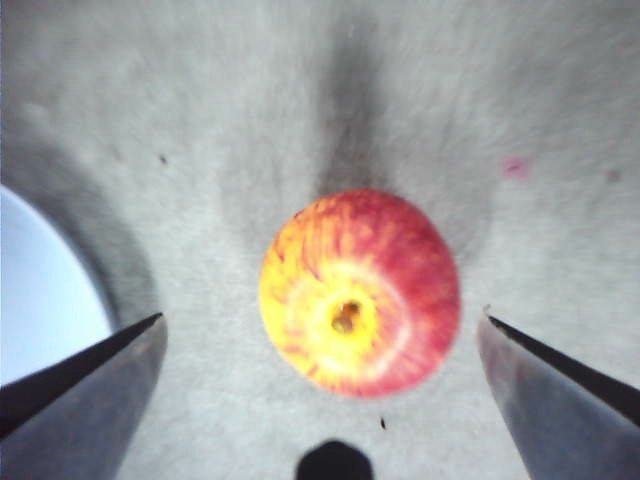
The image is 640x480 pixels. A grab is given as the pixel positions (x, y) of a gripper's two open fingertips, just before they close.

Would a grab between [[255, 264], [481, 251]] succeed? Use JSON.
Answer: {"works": true}

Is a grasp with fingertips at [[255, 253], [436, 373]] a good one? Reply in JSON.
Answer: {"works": true}

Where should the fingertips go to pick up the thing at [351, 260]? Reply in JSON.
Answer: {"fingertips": [[259, 236], [473, 331]]}

